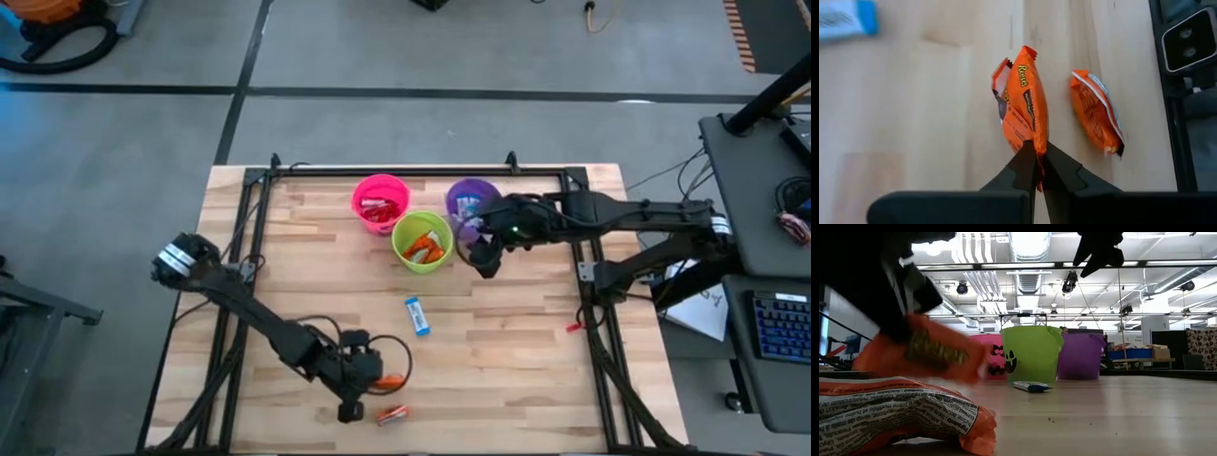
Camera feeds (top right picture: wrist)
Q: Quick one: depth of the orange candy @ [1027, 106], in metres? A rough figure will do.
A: About 0.10 metres
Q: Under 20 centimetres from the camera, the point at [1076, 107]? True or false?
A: True
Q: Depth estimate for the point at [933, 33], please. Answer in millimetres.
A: About 172 millimetres
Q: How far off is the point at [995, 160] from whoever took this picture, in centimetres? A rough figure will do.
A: About 16 centimetres
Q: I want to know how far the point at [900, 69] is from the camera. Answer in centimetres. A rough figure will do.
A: About 16 centimetres
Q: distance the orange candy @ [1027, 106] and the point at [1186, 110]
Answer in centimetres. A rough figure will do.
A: About 18 centimetres
